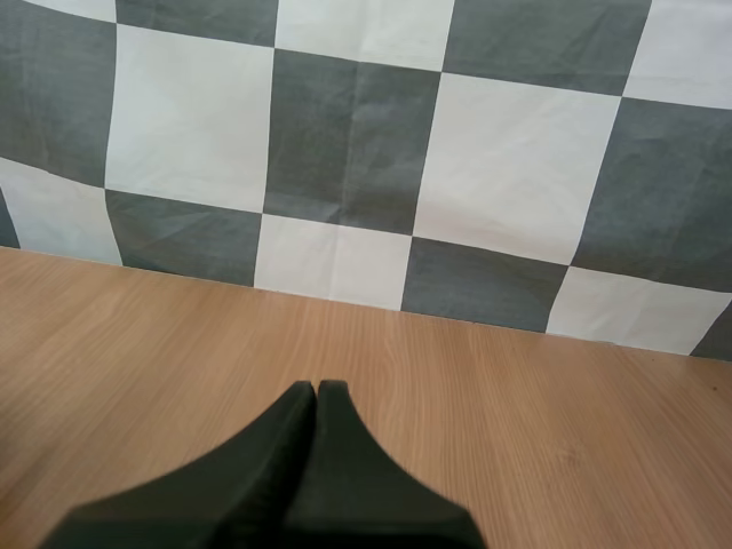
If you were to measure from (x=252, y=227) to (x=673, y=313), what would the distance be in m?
0.432

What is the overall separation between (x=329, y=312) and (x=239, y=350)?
103mm

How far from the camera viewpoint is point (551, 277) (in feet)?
1.440

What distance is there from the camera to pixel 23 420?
27.7 centimetres

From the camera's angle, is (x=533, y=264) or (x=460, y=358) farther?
(x=533, y=264)

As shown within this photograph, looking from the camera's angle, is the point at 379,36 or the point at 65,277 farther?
the point at 65,277

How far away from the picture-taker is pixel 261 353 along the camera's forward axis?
369 millimetres

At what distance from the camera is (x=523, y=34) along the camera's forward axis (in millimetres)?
375

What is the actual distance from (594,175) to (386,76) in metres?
0.210

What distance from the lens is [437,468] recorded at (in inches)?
11.43

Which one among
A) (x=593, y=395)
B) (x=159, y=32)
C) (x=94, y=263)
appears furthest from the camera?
(x=94, y=263)

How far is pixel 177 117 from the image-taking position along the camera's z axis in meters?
0.429

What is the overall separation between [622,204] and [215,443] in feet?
1.284

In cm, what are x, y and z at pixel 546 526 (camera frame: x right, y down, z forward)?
(10.6, 14.8, 26.3)

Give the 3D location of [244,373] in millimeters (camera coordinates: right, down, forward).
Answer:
(-97, 73, 345)

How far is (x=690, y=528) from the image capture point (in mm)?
277

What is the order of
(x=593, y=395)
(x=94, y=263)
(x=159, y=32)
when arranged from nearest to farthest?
(x=593, y=395) < (x=159, y=32) < (x=94, y=263)

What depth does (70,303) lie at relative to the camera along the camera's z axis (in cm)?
39.1

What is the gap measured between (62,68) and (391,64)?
0.314 meters

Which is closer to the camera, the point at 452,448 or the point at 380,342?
the point at 452,448

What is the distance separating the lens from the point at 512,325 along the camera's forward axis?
1.523 feet

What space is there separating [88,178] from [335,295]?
0.910ft

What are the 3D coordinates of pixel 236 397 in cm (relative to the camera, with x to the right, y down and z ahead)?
(-9.6, 8.6, 32.1)
